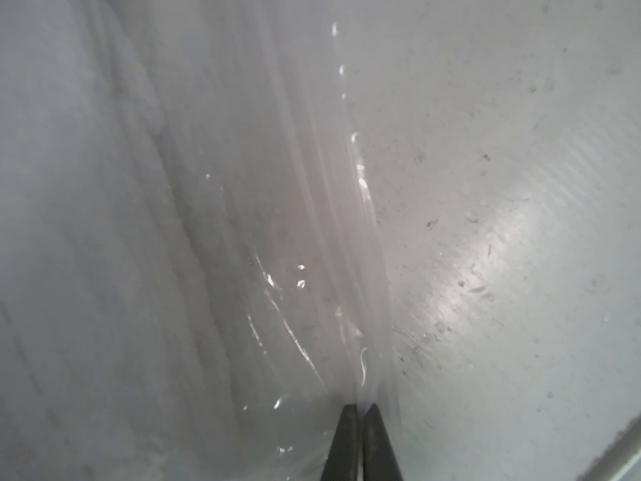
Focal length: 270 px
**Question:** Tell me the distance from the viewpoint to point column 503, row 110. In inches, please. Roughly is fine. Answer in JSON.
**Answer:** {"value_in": 3}

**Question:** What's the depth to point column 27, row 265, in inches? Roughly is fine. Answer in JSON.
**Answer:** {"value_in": 4}

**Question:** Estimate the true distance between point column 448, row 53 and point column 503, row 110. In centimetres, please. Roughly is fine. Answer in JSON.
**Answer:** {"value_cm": 2}

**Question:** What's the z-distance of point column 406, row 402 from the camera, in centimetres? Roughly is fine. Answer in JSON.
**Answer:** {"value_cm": 9}

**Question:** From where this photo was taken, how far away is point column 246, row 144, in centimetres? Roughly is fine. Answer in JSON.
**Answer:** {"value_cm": 9}

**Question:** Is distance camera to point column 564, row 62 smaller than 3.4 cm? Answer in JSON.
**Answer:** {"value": false}

